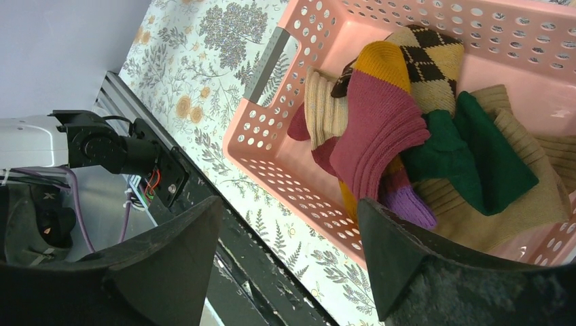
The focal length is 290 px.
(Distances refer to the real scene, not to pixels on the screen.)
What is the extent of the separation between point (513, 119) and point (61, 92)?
79.9 centimetres

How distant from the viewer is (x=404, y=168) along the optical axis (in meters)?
0.226

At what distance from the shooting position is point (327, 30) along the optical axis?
334mm

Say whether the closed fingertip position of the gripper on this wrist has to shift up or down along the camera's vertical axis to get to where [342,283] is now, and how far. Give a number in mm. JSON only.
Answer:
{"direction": "down", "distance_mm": 107}

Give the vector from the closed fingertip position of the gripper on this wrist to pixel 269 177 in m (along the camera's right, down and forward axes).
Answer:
(-0.021, -0.007, 0.153)

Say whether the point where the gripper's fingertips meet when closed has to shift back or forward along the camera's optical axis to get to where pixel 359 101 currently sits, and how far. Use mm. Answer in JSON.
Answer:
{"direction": "forward", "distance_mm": 67}

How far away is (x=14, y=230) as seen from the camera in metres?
0.655

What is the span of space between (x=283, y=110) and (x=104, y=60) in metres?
0.543

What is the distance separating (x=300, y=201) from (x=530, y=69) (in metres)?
0.222

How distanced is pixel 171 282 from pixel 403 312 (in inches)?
2.78

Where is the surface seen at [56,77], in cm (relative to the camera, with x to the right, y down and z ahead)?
(-49.7, -18.8, 61.5)

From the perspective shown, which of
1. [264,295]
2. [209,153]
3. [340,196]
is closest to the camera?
[340,196]

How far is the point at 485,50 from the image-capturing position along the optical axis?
24.8cm

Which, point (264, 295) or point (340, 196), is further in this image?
point (264, 295)

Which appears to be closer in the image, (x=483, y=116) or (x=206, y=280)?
(x=206, y=280)

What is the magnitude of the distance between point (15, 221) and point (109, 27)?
19.04 inches

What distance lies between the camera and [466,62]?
26.8cm

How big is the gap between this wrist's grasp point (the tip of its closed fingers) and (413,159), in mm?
114

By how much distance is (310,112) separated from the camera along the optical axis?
30.1 cm

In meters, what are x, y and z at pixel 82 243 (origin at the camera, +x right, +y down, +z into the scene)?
(-0.453, 0.168, 0.632)

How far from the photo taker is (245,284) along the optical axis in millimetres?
381

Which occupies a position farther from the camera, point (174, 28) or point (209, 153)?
point (174, 28)

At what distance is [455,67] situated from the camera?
24.6cm

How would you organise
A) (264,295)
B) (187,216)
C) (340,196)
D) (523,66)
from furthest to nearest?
(264,295) → (340,196) → (523,66) → (187,216)

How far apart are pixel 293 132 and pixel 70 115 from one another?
1.036 feet

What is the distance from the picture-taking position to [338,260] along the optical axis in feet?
1.046

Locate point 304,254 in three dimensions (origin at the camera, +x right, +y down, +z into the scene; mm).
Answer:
(16, 102, 342)
